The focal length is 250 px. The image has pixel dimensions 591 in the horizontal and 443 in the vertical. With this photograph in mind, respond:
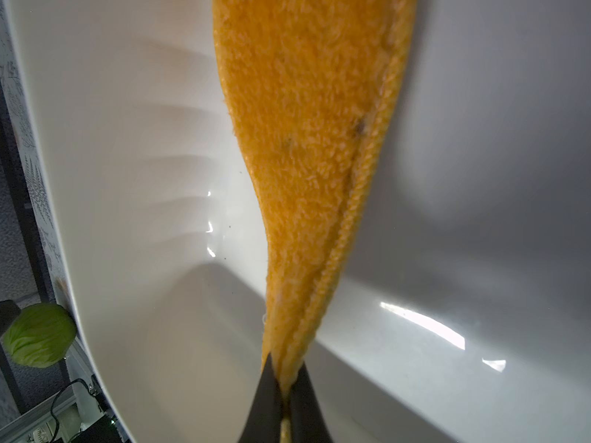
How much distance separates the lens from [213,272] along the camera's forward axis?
162 mm

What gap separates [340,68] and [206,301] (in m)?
0.146

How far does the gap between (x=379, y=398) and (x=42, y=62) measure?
0.180 metres

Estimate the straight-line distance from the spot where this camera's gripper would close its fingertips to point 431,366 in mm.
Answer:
59

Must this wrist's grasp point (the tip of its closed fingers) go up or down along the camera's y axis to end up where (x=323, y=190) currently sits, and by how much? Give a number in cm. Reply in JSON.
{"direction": "up", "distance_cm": 6.0}

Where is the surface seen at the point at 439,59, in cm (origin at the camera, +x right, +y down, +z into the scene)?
(4.2, -4.4, 7.5)

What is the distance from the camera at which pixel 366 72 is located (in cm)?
6.9

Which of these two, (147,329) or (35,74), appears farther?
(147,329)

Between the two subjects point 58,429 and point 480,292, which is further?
point 58,429

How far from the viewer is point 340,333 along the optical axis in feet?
0.398

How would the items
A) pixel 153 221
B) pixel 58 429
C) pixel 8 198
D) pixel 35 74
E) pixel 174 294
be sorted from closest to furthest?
pixel 35 74
pixel 153 221
pixel 174 294
pixel 8 198
pixel 58 429

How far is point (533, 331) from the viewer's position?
8.1 centimetres

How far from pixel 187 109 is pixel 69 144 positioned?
47 millimetres

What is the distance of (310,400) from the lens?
0.232 feet

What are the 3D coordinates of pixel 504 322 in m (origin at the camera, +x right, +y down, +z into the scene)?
(0.068, 0.031, 0.085)

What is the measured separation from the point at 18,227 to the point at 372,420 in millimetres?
638

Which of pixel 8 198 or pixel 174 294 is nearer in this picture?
pixel 174 294

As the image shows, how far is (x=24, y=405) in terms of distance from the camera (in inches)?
21.96

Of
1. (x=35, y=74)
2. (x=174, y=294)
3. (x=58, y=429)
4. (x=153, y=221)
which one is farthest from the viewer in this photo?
(x=58, y=429)

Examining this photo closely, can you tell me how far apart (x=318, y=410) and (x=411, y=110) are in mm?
88

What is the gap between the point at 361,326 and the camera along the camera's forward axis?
0.373 ft

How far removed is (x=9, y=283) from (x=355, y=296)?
26.58 inches

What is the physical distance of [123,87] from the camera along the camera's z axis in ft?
0.306

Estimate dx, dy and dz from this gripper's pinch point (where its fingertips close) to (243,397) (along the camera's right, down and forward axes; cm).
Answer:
(-2.5, 4.2, 4.3)

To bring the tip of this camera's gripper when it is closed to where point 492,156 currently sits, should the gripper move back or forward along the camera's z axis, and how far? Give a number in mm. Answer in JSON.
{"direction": "back", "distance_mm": 20}

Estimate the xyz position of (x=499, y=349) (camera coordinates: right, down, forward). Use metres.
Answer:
(0.069, 0.041, 0.088)

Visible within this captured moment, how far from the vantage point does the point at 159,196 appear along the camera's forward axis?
122 mm
